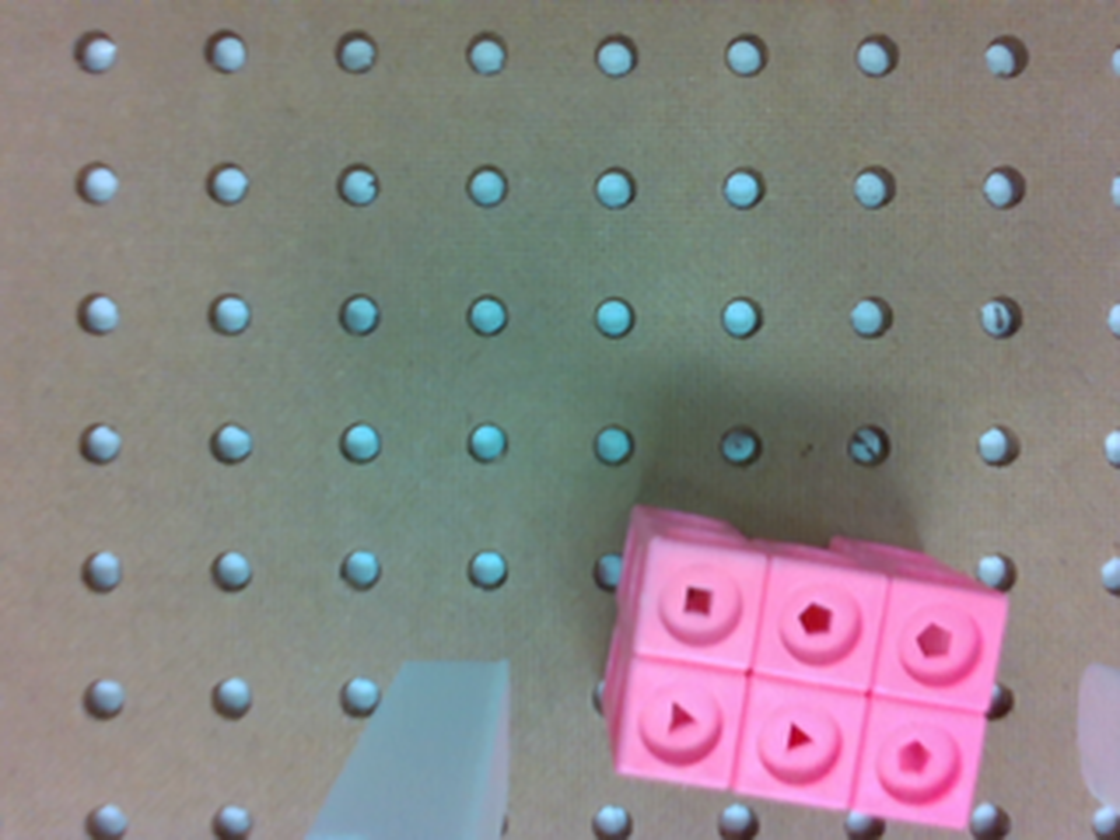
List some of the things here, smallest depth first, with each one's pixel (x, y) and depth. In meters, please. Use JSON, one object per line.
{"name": "pink plastic block", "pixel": [799, 743], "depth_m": 0.179}
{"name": "pink plastic block", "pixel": [673, 722], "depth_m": 0.179}
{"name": "pink plastic block", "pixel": [939, 642], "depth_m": 0.180}
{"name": "pink plastic block", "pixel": [820, 621], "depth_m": 0.181}
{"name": "pink plastic block", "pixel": [698, 603], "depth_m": 0.181}
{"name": "pink plastic block", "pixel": [918, 764], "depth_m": 0.181}
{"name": "pink plastic block", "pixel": [645, 523], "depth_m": 0.192}

